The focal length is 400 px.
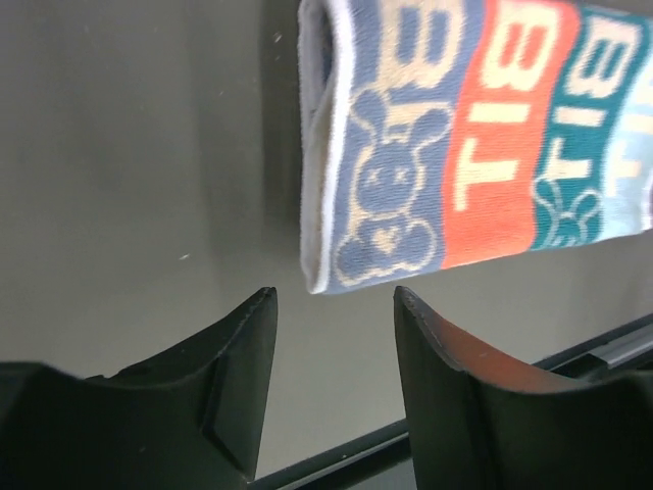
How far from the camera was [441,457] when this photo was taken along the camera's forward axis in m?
0.08

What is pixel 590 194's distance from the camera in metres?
0.24

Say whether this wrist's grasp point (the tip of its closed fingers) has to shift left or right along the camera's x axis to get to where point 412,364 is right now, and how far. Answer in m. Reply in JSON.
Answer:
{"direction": "right", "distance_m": 0.022}

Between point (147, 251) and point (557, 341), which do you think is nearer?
point (147, 251)

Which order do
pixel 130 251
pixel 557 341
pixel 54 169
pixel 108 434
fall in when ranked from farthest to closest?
pixel 557 341 > pixel 130 251 > pixel 54 169 > pixel 108 434

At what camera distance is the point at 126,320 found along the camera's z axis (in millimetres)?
163

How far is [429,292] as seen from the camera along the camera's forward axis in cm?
24.1

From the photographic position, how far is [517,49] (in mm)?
181

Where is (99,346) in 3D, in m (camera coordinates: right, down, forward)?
(-0.096, 0.041, 0.162)

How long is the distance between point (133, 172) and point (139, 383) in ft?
0.35

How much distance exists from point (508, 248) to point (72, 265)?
0.21 meters

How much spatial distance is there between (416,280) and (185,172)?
0.14m

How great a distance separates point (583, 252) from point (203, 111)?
0.29 m

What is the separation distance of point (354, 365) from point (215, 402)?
0.17 metres

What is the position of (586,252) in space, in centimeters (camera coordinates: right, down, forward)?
(19.8, 0.5, 30.7)

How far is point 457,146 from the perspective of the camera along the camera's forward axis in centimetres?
18.5

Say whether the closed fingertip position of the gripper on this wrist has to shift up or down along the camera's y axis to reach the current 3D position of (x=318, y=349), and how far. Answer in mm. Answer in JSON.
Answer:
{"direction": "down", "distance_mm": 37}

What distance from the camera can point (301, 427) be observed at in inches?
9.09

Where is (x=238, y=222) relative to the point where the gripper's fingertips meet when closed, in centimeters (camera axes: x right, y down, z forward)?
(-4.1, -2.9, 2.2)

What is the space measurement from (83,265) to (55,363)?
43mm

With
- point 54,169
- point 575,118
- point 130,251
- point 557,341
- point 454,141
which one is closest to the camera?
point 54,169

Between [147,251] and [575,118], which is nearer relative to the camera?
[147,251]

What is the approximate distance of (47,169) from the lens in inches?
5.29

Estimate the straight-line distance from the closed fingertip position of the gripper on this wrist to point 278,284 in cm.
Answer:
5.0

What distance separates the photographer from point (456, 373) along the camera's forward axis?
2.86 inches

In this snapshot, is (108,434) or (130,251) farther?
(130,251)

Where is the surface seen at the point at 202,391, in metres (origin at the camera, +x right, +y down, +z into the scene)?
(-0.022, 0.025, 0.068)
